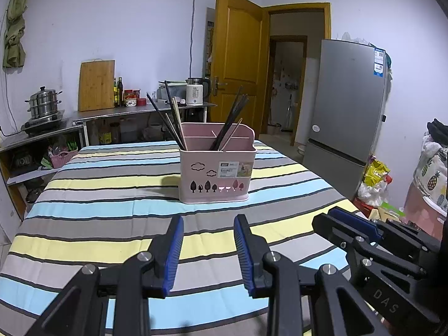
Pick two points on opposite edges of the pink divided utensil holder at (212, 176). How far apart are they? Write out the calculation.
Actual size ≈ 13.8 cm
Opposite edges: (180, 162), (253, 164)
Size in the image = √((253 - 180)² + (164 - 162)²) = 73 px
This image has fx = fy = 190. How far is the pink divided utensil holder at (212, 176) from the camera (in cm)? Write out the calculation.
Distance from the camera = focal length × actual size / size in the image = 190 × 13.8 / 73 = 35.9 cm
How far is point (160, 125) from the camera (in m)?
1.73
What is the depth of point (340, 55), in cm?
84.1
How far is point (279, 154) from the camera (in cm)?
63.3
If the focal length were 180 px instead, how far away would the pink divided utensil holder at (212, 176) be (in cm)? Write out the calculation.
Distance from the camera = focal length × actual size / size in the image = 180 × 13.8 / 73 = 34.0 cm
